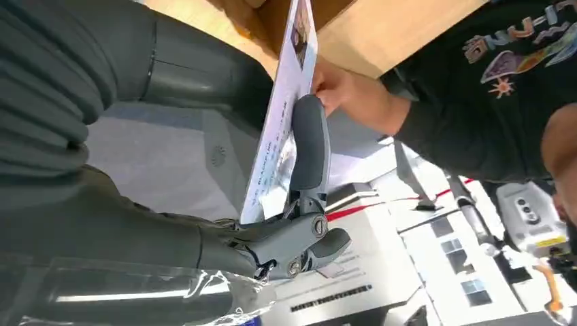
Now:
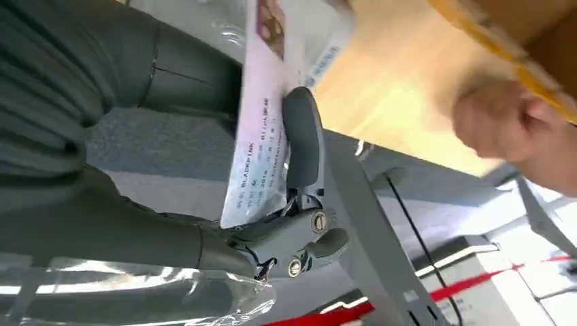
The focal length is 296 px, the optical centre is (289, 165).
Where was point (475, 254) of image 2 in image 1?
[359, 198]
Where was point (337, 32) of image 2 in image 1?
out of view
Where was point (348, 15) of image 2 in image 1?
out of view
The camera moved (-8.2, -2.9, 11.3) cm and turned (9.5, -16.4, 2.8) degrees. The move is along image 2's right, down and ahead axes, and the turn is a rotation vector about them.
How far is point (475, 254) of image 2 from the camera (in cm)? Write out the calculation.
Same point in image 1: (359, 198)
Lens distortion: small
With the camera's turn undone = (359, 198) rotated by (-9.5, 16.4, -2.8) degrees = (466, 250)
Shift in x = 466 - 475 = -9 px, too small to triangulate
Estimated depth: about 393.4 cm
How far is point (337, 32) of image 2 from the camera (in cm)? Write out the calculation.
Same point in image 1: out of view, so can't triangulate
Estimated depth: about 18.1 cm
